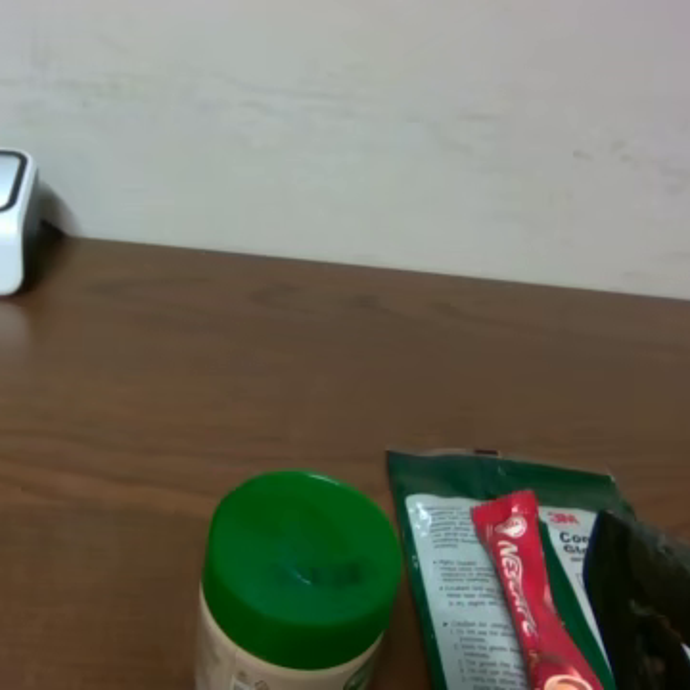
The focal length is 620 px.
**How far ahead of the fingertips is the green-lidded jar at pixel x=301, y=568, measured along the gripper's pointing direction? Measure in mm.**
79

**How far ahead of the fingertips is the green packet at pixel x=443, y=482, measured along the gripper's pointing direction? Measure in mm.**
218

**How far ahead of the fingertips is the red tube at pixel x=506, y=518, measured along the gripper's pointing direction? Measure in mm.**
169

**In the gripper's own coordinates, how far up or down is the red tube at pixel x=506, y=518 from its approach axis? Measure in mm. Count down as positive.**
+133

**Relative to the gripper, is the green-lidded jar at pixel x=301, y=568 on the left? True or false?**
false

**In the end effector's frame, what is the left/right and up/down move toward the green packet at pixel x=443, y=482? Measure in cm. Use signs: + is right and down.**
[+10.3, +14.8]

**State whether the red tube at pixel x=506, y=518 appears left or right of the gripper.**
right

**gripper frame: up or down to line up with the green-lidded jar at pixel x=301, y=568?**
down

